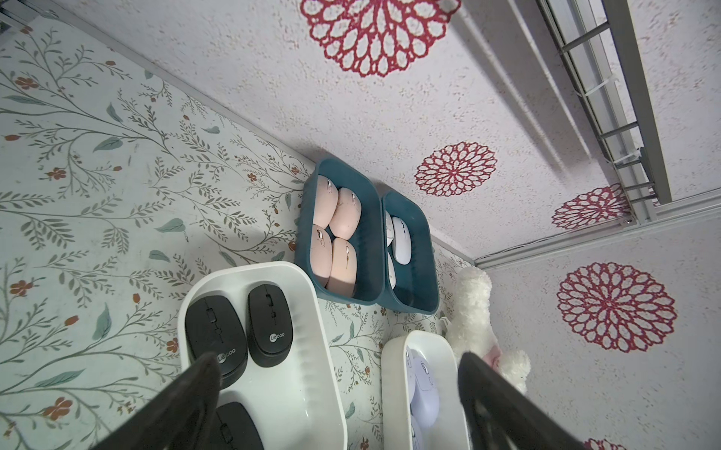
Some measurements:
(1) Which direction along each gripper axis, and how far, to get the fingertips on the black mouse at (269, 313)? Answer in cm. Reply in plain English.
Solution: Using the gripper's own axes, the move from the fingertips to the black mouse at (269, 313) is 9.8 cm left, 16.3 cm down and 18.5 cm forward.
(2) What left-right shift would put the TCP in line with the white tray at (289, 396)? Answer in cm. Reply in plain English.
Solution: The lateral shift required before the jaws line up with the white tray at (289, 396) is 7.1 cm left.
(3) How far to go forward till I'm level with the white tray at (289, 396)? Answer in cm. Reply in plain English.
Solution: To be level with the white tray at (289, 396), the gripper must still advance 13.9 cm.
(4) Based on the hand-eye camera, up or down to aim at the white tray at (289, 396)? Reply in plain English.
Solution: For pointing at the white tray at (289, 396), the required shift in the wrist image is down.
